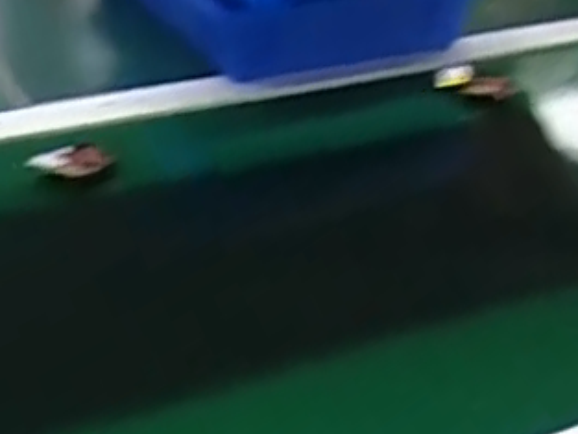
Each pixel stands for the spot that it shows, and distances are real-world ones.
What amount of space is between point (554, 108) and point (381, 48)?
73.00 inches

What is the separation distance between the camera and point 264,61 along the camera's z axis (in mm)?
792

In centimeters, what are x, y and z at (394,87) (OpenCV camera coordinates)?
(8.2, -10.1, 83.4)

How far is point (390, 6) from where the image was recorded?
0.78 m

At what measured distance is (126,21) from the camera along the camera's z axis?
3.463 ft

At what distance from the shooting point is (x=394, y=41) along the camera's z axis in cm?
79.9

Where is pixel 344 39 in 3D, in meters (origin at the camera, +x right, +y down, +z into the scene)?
(0.041, -0.132, 0.794)

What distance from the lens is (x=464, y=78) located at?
834 millimetres

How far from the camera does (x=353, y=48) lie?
0.80 metres

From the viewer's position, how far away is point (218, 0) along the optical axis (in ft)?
2.56

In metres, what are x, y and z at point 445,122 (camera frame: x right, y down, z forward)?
(0.124, -0.074, 0.843)

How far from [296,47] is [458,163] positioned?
0.18 metres

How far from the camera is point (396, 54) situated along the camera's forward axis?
2.650 feet

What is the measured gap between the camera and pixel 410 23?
788mm
